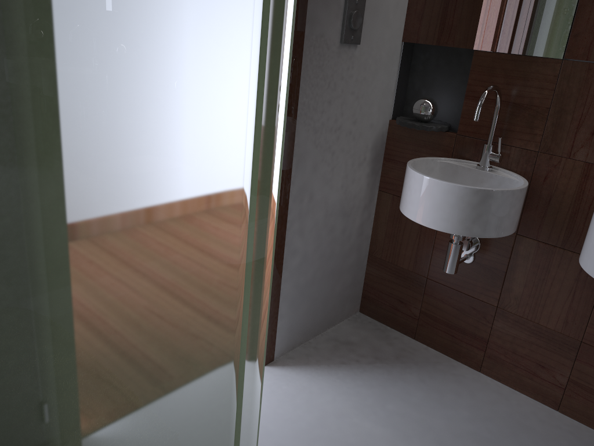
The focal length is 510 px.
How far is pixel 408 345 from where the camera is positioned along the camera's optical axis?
2.32 metres

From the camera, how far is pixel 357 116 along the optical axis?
2.04m

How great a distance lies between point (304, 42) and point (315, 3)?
0.42ft

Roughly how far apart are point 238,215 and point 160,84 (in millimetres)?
190

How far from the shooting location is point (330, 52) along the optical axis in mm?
1797

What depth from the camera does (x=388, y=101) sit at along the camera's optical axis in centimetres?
217

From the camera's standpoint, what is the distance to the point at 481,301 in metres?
2.11

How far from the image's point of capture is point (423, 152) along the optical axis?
2.14 m

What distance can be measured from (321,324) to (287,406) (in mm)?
511

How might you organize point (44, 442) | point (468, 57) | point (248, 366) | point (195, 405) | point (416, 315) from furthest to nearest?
point (416, 315), point (468, 57), point (248, 366), point (195, 405), point (44, 442)

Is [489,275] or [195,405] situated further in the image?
[489,275]

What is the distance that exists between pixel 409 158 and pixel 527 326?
2.68ft

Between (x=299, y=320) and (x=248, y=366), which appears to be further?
(x=299, y=320)

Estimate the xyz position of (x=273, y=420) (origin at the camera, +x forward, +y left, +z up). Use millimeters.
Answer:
(1802, 82, -690)

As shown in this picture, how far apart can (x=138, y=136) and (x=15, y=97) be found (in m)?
0.11

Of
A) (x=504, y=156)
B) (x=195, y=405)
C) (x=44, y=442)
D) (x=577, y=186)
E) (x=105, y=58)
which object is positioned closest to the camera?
(x=105, y=58)

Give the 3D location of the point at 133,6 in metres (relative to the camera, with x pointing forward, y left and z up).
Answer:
(0.44, 0.14, 0.19)

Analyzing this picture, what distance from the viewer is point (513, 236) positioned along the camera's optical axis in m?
1.96

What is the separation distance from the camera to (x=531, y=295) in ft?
6.44

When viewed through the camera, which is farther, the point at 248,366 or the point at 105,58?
the point at 248,366

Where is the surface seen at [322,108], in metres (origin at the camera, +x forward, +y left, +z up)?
(1.86, -0.09, 0.41)

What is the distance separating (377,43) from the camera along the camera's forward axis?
199 centimetres

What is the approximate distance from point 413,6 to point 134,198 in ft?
6.09
